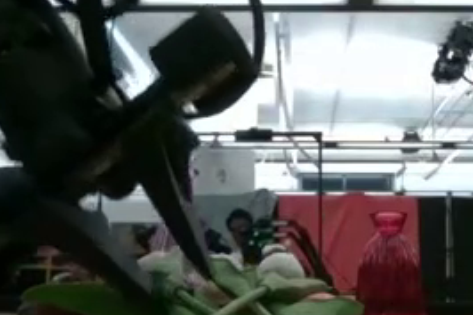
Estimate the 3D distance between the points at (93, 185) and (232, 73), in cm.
10.7
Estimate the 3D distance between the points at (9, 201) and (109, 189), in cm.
8.6
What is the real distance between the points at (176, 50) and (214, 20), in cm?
2.1
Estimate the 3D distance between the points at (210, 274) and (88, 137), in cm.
8.6
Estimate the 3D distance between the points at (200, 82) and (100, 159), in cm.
6.1
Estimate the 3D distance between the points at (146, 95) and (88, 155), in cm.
4.1
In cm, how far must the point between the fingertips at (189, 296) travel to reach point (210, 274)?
1.7
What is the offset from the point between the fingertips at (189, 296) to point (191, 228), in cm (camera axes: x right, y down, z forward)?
0.3, -3.3, -1.2
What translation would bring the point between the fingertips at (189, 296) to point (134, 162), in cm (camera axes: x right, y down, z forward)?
-2.1, -6.2, -2.1
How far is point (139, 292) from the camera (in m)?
0.272
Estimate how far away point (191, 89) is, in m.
0.282
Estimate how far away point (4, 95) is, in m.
0.267
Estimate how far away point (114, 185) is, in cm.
35.2
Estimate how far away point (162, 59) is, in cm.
25.6
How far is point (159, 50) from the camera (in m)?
0.258
